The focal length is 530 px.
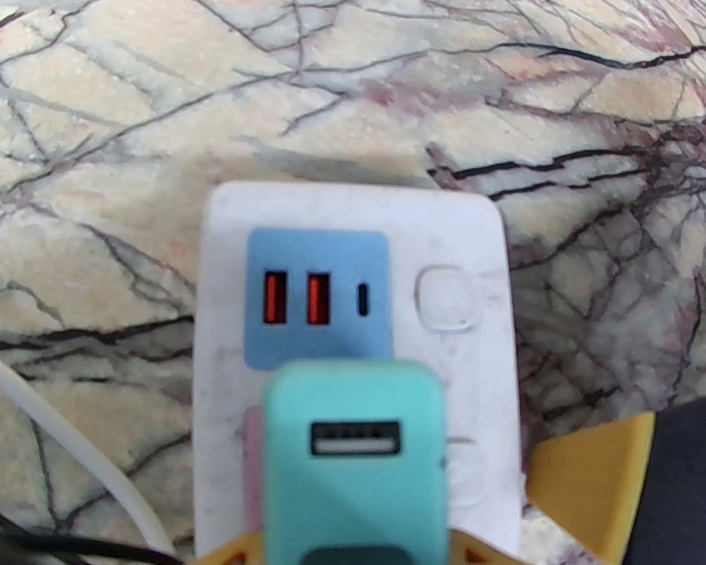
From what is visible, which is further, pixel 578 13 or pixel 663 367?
pixel 578 13

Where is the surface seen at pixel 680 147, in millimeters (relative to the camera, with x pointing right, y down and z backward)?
(171, -72, -224)

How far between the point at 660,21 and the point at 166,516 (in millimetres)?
375

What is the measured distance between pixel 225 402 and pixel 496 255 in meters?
0.07

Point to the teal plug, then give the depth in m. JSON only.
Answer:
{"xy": [354, 465], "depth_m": 0.066}

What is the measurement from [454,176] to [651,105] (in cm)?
14.2

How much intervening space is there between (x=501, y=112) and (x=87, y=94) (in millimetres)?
156

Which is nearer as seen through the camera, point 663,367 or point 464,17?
point 663,367

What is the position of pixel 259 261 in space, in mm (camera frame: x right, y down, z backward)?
(-21, -5, -118)

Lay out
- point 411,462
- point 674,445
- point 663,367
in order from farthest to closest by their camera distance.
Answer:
point 663,367, point 674,445, point 411,462

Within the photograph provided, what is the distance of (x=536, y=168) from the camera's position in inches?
7.47

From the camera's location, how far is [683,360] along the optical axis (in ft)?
0.61

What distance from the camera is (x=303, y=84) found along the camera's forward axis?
0.574 feet

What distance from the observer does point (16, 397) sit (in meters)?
0.12

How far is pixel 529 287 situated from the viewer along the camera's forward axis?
173 millimetres

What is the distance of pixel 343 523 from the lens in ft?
0.21

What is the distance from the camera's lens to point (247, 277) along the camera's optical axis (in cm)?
11.7

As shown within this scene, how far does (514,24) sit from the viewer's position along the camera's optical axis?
0.703ft
